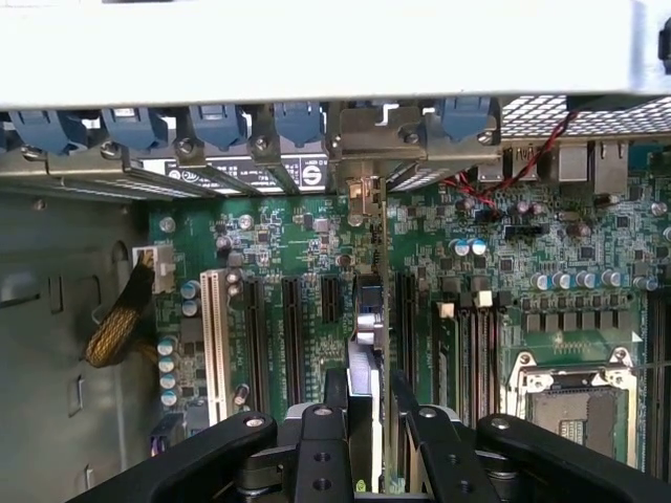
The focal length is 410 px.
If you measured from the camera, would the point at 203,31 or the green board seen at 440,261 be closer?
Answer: point at 203,31
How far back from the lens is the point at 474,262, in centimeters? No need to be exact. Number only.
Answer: 23
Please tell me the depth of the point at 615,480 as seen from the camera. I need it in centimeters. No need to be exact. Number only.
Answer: 8
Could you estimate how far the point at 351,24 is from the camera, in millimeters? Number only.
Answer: 69
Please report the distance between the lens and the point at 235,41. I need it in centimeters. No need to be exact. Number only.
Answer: 7
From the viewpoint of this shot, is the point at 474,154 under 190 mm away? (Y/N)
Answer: Y.
